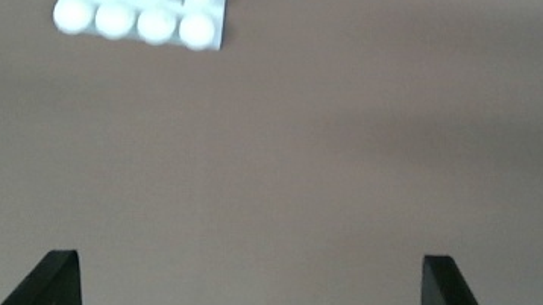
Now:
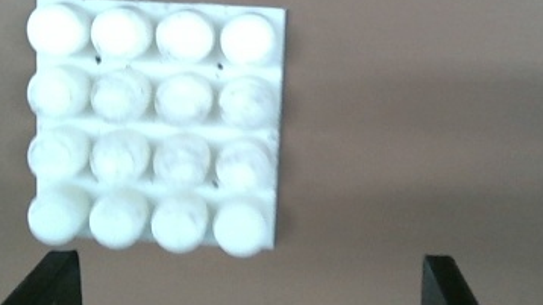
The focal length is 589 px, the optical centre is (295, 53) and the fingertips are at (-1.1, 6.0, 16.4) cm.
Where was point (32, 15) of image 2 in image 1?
out of view
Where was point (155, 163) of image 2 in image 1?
out of view
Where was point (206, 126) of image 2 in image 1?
out of view
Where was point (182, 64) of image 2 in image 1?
out of view
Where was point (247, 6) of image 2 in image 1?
out of view
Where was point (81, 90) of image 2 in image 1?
out of view
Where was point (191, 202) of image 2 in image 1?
[165, 11]
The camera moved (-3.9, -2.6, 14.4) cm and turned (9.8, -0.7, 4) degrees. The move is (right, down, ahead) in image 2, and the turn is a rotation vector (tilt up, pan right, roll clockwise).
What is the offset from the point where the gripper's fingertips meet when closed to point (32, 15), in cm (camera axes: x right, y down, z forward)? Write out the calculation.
Same point in image 1: out of view, so can't triangulate
Estimated depth ≈ 28.4 cm
Right of the camera = (x - centre x) · depth / focal length = (32 - 295) · 28.4 / 589 = -12.7 cm
Down from the camera = (y - centre y) · depth / focal length = (15 - 53) · 28.4 / 589 = -1.8 cm
Offset = (right, down, depth) - fingertips = (-12.7, -1.8, 28.4) - (-1.1, 6.0, 16.4) = (-11.6, -7.8, 12.0) cm
Would the fingertips close on that exact spot? no
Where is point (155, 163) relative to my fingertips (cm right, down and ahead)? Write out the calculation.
Same point in image 1: out of view, so can't triangulate
Estimated depth ≈ 30.0 cm
Right of the camera = (x - centre x) · depth / focal length = (155 - 295) · 30.0 / 589 = -7.1 cm
Down from the camera = (y - centre y) · depth / focal length = (163 - 53) · 30.0 / 589 = 5.6 cm
Offset = (right, down, depth) - fingertips = (-7.1, 5.6, 30.0) - (-1.1, 6.0, 16.4) = (-6.0, -0.4, 13.6) cm
Would the fingertips close on that exact spot? no
